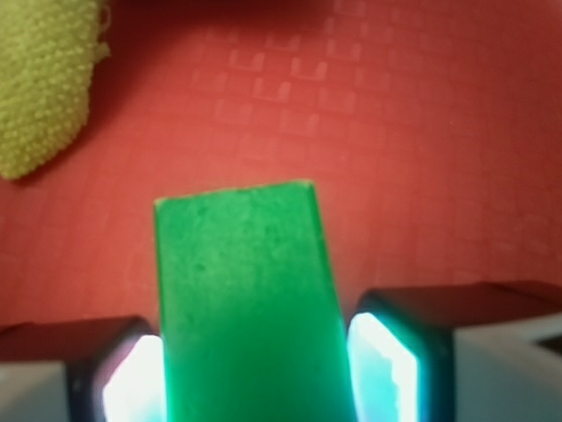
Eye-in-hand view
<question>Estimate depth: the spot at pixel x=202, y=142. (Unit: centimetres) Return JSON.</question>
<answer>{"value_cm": 7.8}</answer>
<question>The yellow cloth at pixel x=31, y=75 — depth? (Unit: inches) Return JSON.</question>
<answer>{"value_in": 2.4}</answer>
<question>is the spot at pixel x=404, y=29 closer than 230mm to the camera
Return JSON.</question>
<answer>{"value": true}</answer>
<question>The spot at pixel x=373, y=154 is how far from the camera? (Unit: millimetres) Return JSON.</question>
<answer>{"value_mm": 80}</answer>
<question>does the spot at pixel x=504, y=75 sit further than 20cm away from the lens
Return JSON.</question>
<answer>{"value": false}</answer>
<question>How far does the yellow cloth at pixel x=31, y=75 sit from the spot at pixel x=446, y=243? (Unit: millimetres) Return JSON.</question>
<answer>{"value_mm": 95}</answer>
